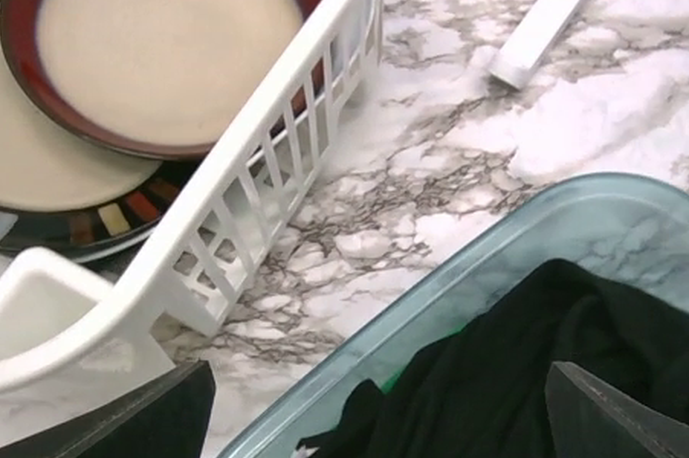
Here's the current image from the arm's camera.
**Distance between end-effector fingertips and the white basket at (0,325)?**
~25.2 centimeters.

